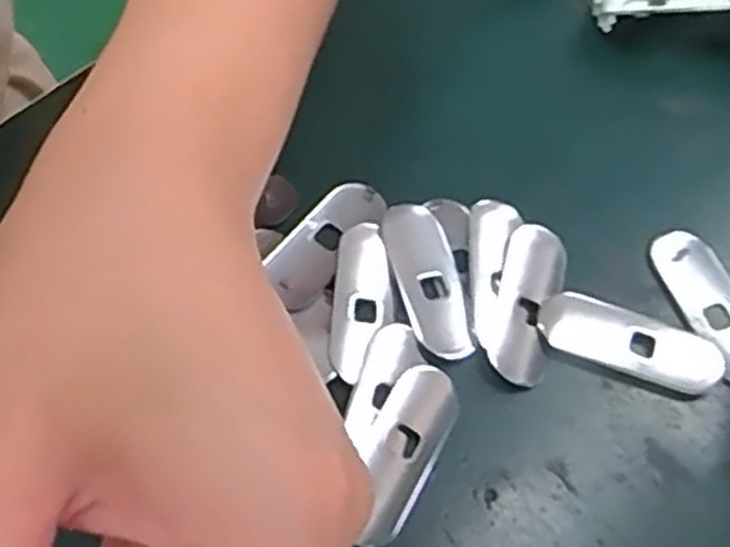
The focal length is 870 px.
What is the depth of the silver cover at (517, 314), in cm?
25.4
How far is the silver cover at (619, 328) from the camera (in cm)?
24.7
